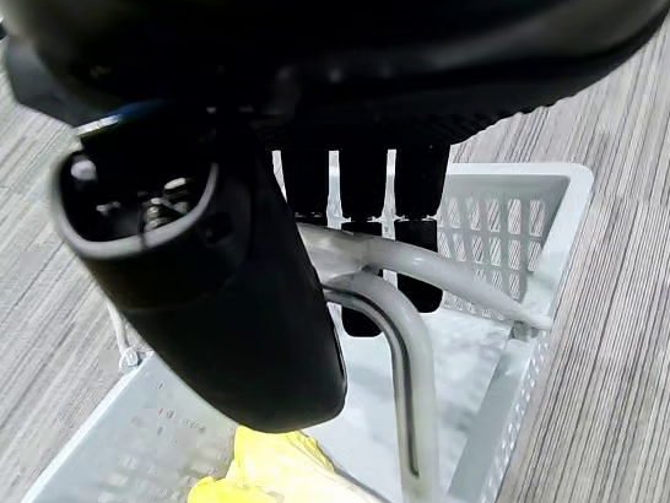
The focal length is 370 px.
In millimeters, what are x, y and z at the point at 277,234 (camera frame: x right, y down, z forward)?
(-10, -3, 64)

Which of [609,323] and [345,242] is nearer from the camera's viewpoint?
[345,242]

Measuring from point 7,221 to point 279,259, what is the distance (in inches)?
57.88

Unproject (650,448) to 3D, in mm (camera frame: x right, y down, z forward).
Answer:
(390, 244, 447)

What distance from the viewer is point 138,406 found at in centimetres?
30.4

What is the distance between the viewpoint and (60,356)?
31.92 inches

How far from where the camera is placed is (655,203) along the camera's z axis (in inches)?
23.28

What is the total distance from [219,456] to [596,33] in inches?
16.01

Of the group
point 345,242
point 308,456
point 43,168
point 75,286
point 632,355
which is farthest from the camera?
point 43,168

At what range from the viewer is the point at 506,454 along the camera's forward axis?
214 millimetres

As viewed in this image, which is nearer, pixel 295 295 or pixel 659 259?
pixel 295 295

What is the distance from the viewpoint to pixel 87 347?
31.50 inches

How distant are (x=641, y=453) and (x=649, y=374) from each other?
0.101 metres

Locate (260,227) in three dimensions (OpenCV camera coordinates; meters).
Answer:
(-0.012, -0.004, 0.061)

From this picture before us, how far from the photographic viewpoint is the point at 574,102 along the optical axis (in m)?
0.726

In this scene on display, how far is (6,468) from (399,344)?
99.0 cm

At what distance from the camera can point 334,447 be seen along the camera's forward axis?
0.369 meters

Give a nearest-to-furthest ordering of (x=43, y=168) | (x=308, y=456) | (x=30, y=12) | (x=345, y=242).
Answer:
1. (x=30, y=12)
2. (x=345, y=242)
3. (x=308, y=456)
4. (x=43, y=168)

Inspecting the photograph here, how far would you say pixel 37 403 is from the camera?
0.770 meters

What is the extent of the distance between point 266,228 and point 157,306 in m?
0.022

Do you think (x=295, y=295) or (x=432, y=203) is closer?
(x=295, y=295)

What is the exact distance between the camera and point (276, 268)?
0.065 meters

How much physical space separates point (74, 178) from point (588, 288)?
65.7 cm
